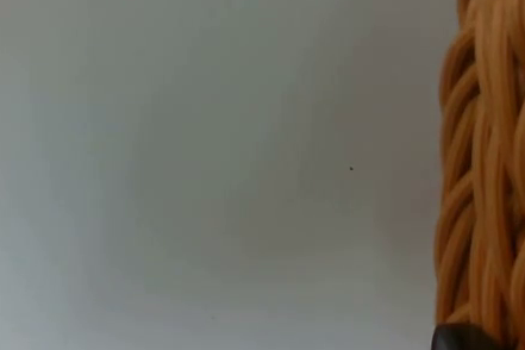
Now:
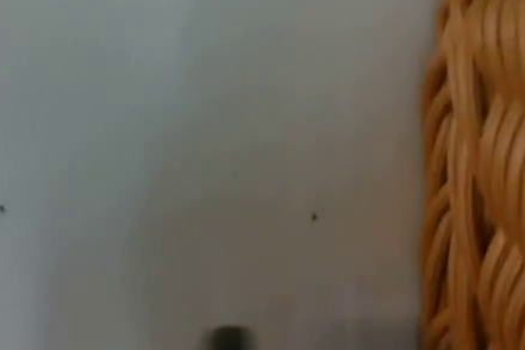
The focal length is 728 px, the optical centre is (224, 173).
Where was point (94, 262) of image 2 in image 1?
[370, 215]
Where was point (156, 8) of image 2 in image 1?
[423, 100]
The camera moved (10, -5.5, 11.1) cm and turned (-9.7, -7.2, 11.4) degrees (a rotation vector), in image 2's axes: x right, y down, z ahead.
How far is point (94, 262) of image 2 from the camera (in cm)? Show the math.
Match in image 1: (370, 215)
Lens distortion: small
Without the rotation = (370, 215) rotated by (9.7, 7.2, -11.4) degrees = (463, 51)
Disparity in x = 463 - 94 = 369 px
Pixels from centre = 463 - 224 = 239 px
Depth = (focal length · move right - pixels from centre · move ahead) / disparity = (728 · 10 - 239 · 11.1) / 369 = (7280 - 2652.9) / 369 = 4627.1 / 369 = 12.5 cm
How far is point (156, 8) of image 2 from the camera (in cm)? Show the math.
Match in image 1: (423, 100)
Lens distortion: small
Without the rotation = (423, 100) rotated by (9.7, 7.2, -11.4) degrees = (502, -85)
Disparity in x = 502 - 156 = 346 px
Pixels from centre = 502 - 224 = 278 px
Depth = (focal length · move right - pixels from centre · move ahead) / disparity = (728 · 10 - 278 · 11.1) / 346 = (7280 - 3085.8) / 346 = 4194.2 / 346 = 12.1 cm
